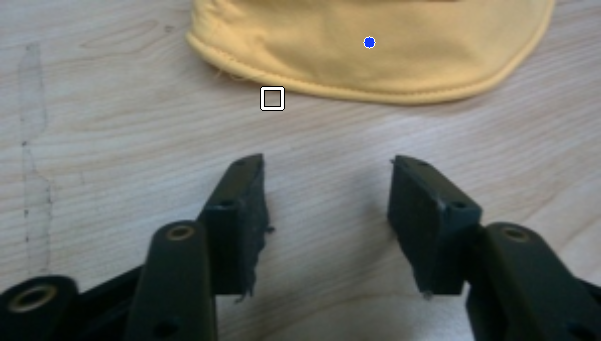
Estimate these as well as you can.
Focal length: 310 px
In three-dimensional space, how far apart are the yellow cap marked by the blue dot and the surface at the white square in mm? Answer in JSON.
{"value_mm": 45}
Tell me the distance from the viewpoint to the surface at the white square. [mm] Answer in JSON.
{"value_mm": 133}
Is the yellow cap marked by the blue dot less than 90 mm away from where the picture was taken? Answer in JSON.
{"value": false}
